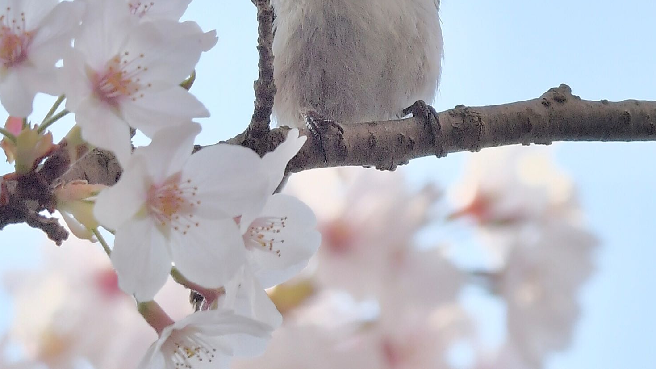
> Give the depth of the cherry blossom at <181, 210> relative to the camera. Use meters. Tell me briefly.
About 0.287 meters.
> What depth does the camera see the surface at <361, 283> at? Use meters. Tell me briefly.
That's 0.376 meters.
> If I'm looking through this camera, how far away is the blossom cluster at <105, 101>? Use meters. Tell me briefly.
Estimated at 0.290 meters.
> What's the distance to the surface at <286, 227> from the camera position? Use meters. Tell me briefly.
About 0.310 meters.
> Which is closer to where the photo was taken from, the surface at <37, 5> or the surface at <370, 186>? Tell me briefly.
The surface at <37, 5>, I think.
